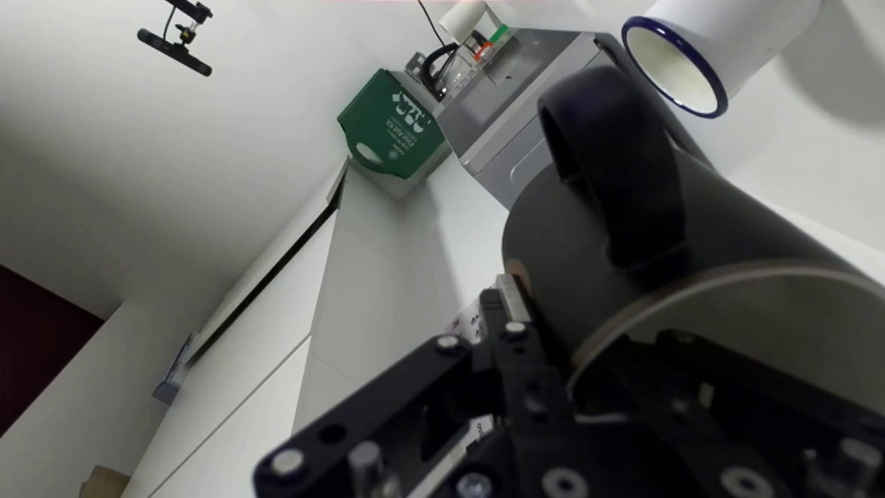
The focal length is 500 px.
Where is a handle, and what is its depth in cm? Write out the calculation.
Location: (600, 120)
Edges: (576, 72), (657, 254)
Apparent span = √((657 − 576)² + (254 − 72)²) = 199 px
True span ≈ 4.9 cm
Distance from the camera = focal length × true span ÷ apparent span = 500 × 4.9 ÷ 199 = 12.3 cm
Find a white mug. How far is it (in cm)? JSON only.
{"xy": [702, 42], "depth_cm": 29.3}
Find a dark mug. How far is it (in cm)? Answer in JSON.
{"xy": [646, 251], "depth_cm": 11.8}
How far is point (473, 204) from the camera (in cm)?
119.0
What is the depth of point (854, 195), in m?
0.435
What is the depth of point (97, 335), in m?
1.429
